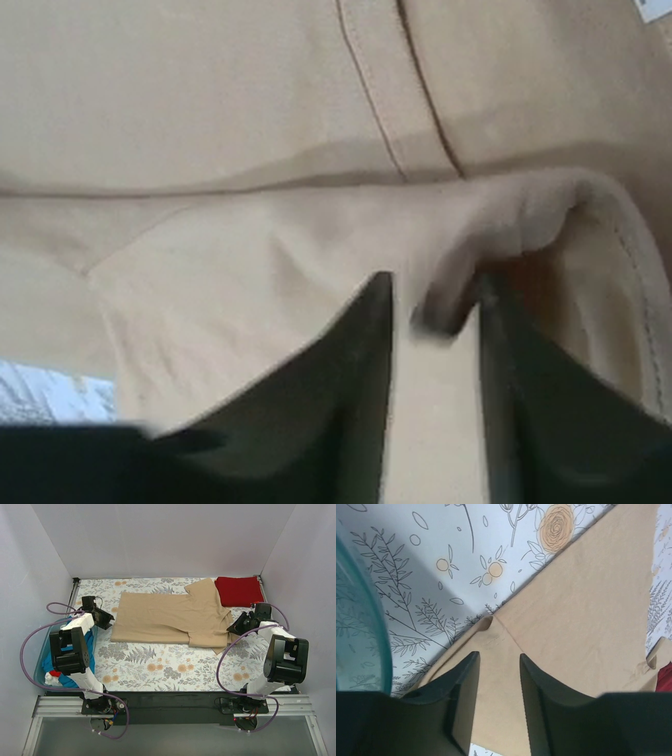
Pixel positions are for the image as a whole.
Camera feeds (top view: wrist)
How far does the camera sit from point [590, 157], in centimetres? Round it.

17

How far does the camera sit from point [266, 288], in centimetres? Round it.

24

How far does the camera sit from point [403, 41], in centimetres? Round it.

19

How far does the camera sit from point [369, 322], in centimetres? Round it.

12

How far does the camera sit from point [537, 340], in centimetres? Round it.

11

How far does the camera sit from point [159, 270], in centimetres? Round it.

28

